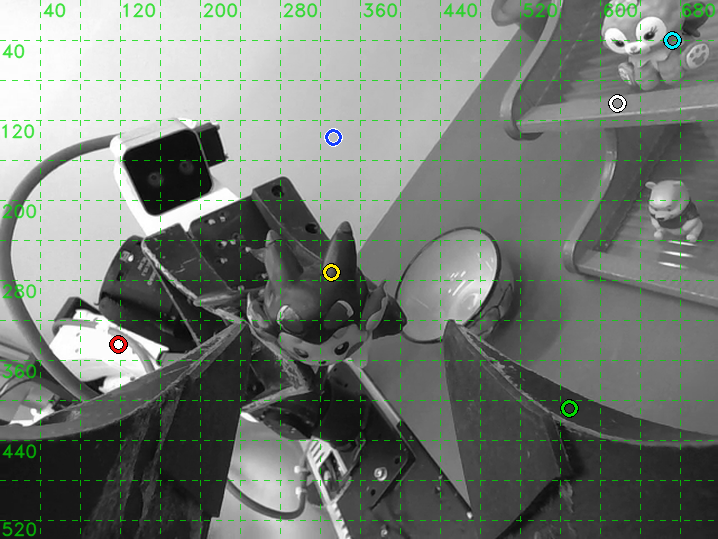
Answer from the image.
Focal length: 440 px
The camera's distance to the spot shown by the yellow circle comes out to 134 mm.
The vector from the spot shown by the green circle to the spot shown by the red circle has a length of 426 mm.
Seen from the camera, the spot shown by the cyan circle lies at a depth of 223 mm.
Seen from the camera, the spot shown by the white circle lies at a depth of 254 mm.
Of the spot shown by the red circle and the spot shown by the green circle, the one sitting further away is the spot shown by the red circle.
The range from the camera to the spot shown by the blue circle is 694 mm.
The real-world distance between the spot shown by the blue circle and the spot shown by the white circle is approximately 493 mm.
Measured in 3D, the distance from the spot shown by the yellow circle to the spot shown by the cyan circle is 225 mm.
